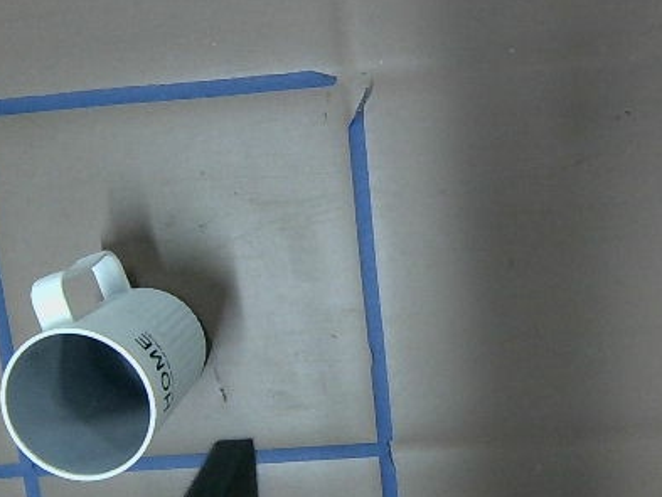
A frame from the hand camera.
Give me the range from the camera to the point at 447,68. In centimetres, please. Answer: ~45.1 cm
What's the z-distance of the point at 487,236 from the camera? In centimetres, please. Answer: ~47.1 cm
Give me the range from the camera to the point at 322,299. In centimetres, please. Answer: ~49.6 cm
